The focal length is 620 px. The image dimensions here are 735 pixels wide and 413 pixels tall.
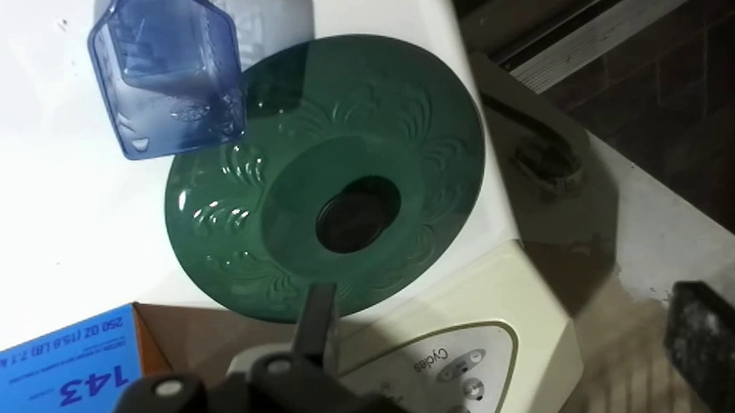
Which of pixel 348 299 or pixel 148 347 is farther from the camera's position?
pixel 348 299

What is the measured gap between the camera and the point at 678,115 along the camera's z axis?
1785 mm

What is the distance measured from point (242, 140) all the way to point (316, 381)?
1.016ft

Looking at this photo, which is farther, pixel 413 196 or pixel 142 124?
pixel 413 196

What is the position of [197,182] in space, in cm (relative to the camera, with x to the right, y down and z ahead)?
(-11.2, -1.6, 41.3)

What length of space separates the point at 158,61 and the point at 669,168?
190.5 centimetres

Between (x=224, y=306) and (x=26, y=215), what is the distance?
0.512 feet

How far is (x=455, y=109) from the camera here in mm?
464

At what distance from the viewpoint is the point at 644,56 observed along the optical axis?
1.602 meters

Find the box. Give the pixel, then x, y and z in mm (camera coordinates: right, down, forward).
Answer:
(8, 399), at (-223, 121, 389)

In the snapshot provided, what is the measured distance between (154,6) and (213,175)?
5.59 inches

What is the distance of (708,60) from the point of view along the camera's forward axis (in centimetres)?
170.0

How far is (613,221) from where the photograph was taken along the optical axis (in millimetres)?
982

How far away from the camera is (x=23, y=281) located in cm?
41.3

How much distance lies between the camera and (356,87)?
0.415 meters

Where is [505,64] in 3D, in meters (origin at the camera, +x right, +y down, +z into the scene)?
(0.328, -0.339, 1.477)

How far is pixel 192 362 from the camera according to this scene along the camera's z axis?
50.7 centimetres

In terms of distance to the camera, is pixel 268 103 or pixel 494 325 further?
pixel 494 325
